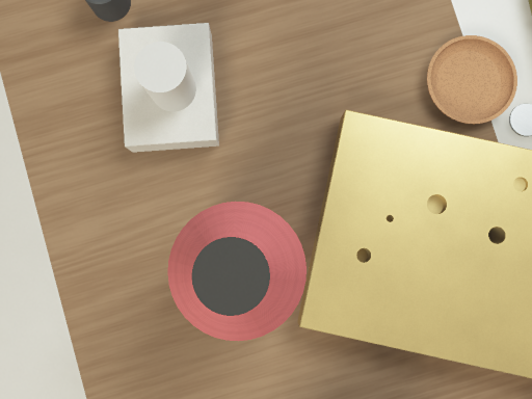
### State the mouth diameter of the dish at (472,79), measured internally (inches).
2.2

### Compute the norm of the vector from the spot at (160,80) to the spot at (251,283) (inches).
5.8

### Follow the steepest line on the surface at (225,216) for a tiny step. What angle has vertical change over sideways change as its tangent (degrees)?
58

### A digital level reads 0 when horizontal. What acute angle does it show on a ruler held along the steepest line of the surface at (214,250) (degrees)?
0

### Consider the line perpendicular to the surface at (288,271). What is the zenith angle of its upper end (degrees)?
58

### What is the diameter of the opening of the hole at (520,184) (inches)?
0.4

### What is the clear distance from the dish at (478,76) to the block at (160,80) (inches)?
5.5

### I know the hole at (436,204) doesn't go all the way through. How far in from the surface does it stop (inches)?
0.3

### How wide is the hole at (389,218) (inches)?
0.2

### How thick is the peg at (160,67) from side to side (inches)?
1.1

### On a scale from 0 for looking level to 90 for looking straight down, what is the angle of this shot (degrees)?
85

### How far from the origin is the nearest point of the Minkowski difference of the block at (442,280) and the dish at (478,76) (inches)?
0.5

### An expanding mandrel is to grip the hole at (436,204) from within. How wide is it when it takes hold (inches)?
0.5

